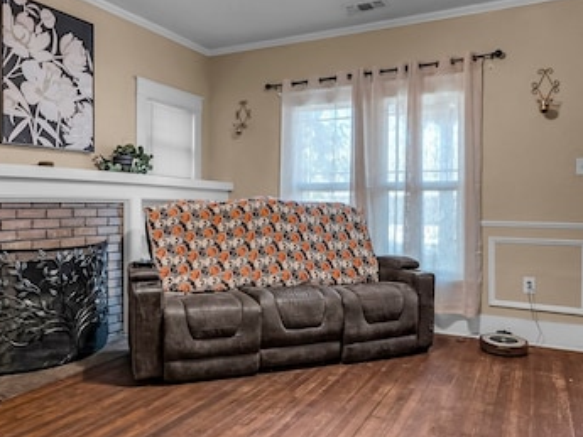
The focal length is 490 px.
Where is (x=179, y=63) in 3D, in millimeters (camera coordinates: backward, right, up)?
(-4438, -1037, 1437)

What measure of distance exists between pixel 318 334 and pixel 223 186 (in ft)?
6.70

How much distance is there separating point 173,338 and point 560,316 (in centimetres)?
271

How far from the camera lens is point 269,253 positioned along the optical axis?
11.6ft

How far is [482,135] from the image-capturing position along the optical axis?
3770mm

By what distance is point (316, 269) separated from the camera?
11.8 feet

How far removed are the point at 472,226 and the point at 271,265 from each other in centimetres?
155

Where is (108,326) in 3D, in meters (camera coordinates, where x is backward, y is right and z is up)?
(-3.54, -1.34, -0.79)

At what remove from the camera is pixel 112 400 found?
8.25 ft

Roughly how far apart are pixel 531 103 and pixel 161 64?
300 cm

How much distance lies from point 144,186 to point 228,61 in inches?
67.0

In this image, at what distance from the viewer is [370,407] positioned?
8.17 feet

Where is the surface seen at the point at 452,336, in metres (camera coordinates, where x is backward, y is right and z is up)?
(-3.86, 1.23, -0.91)

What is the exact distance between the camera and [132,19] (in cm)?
387

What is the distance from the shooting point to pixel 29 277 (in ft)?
9.57

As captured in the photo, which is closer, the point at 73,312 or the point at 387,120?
the point at 73,312

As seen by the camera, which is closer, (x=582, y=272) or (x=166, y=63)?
(x=582, y=272)

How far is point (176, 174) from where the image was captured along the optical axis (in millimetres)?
4455

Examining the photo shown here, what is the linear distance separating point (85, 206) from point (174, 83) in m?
1.59

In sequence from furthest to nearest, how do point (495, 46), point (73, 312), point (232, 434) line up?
point (495, 46) > point (73, 312) > point (232, 434)

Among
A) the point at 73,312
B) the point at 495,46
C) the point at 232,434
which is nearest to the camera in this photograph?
the point at 232,434

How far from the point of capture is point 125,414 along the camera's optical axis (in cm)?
235

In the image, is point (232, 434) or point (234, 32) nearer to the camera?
point (232, 434)
